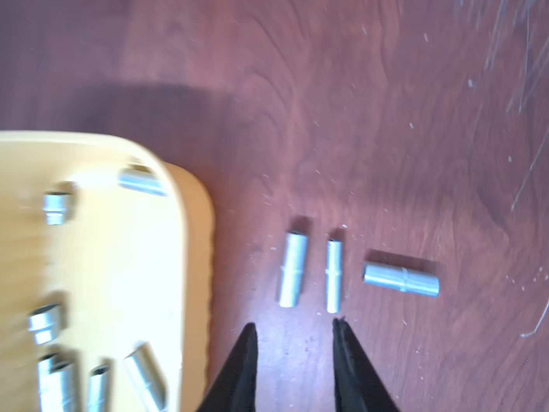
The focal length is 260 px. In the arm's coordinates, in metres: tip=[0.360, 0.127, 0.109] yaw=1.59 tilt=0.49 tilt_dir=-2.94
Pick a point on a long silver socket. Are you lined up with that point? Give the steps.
Long silver socket: pixel (400, 278)
Going straight down, the gripper lands at: (315, 268)
Error right in the picture ≈ 0.056 m
Error up in the picture ≈ -0.001 m
Picture right, in the arm's axes = (cos(yaw), sin(yaw)) = (cos(1.59), sin(1.59)) = (-0.019, 1.000)
Picture up, in the arm's axes = (-sin(yaw), cos(yaw)) = (-1.000, -0.019)
Move = error right · picture right + error up · picture up = 0.056 · (-0.019, 1.000) + (-0.001) · (-1.000, -0.019) = (0.000, 0.056) m
New position = tip + move = (0.360, 0.127) + (0.000, 0.056) = (0.360, 0.183) m
Distance to move = √(0.000² + 0.056²) = 0.056 m
Lined up (within 0.02 m)? 0.056 ≥ 0.02, so no
